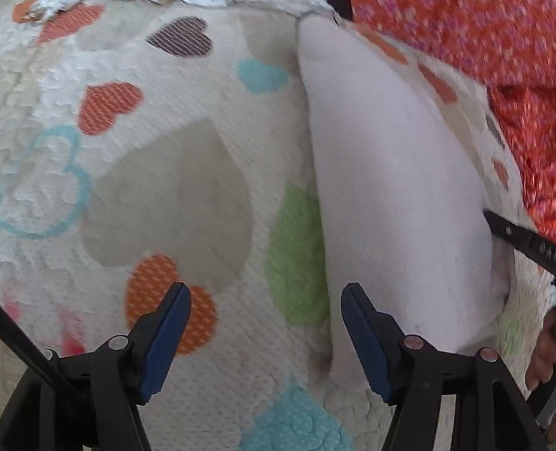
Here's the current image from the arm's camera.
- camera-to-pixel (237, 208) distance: 7.1 inches
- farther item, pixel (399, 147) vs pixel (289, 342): pixel (399, 147)
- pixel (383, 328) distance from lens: 3.4 inches
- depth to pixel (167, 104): 7.8 inches
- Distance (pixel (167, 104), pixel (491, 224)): 12.3 inches
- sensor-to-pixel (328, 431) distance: 5.4 inches
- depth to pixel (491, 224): 8.2 inches
